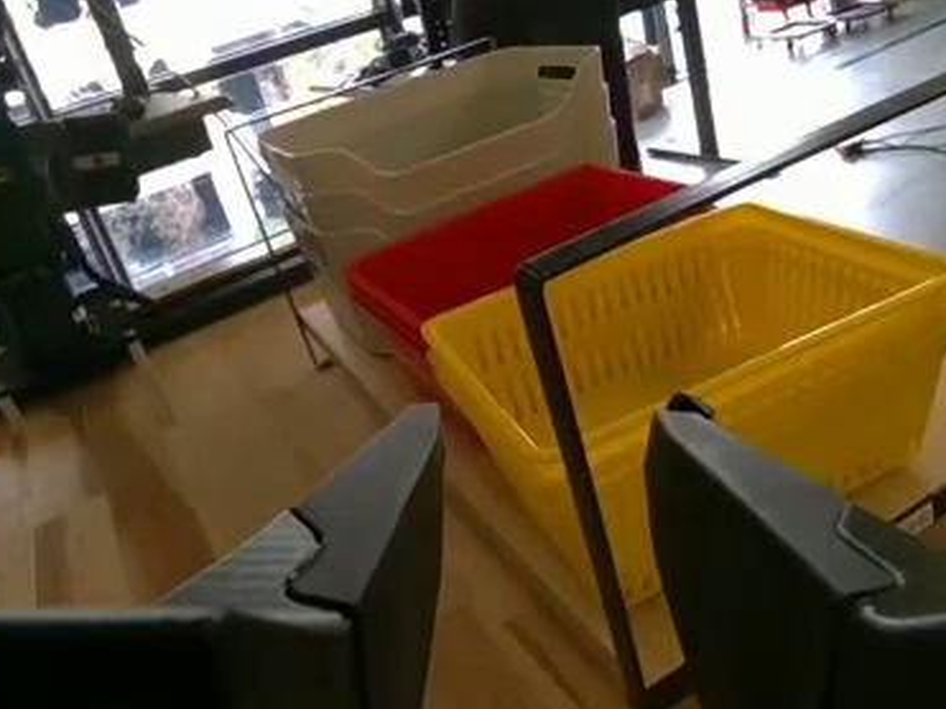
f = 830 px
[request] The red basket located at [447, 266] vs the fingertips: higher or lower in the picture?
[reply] higher
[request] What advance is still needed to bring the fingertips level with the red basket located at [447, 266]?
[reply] about 0.327 metres
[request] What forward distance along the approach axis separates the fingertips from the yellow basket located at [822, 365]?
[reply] about 0.140 metres
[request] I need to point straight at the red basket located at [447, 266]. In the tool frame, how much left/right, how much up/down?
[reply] 0.026 metres to the left, 0.086 metres down
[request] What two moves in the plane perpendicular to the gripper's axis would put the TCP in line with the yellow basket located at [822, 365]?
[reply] 0.098 metres to the right, 0.056 metres down
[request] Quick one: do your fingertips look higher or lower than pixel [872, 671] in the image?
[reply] higher
